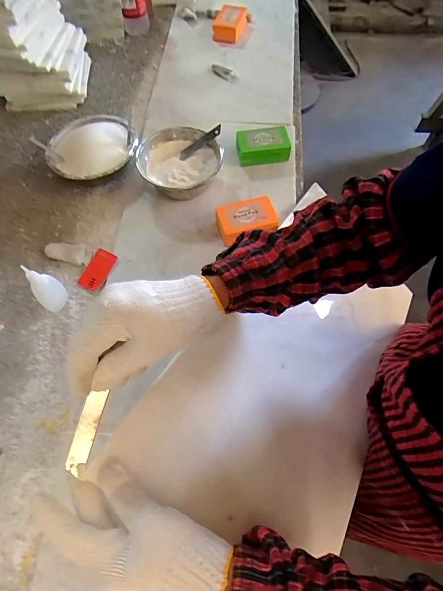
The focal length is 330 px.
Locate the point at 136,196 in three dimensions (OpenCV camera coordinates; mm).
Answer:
(-158, -176, 632)

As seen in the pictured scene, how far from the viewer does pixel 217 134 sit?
62.2 cm

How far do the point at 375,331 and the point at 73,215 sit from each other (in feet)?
1.905

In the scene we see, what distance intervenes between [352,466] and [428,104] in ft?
5.897

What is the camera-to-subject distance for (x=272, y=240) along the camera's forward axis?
320 millimetres

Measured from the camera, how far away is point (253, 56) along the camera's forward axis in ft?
2.714

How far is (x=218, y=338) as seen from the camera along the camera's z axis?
0.387 metres

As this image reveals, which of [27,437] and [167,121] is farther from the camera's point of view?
[167,121]

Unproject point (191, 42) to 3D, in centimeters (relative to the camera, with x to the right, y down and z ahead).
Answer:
(-7.4, -61.2, 89.1)

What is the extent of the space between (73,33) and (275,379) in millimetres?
855

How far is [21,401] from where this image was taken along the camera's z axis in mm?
446

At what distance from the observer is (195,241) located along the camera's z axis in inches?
22.61

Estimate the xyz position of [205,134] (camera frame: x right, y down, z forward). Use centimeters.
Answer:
(-2.9, -28.4, 63.3)

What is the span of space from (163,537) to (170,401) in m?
0.128

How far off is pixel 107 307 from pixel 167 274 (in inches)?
11.26

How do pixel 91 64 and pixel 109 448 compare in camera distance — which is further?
pixel 91 64

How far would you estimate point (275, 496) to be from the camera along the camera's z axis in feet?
1.165

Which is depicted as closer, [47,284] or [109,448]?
[109,448]

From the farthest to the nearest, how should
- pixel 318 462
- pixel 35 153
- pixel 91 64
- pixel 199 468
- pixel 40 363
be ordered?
1. pixel 91 64
2. pixel 35 153
3. pixel 40 363
4. pixel 318 462
5. pixel 199 468

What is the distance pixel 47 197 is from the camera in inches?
25.38

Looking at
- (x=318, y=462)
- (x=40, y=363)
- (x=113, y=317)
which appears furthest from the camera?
(x=40, y=363)

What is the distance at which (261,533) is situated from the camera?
0.847 feet

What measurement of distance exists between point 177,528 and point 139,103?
0.826 meters
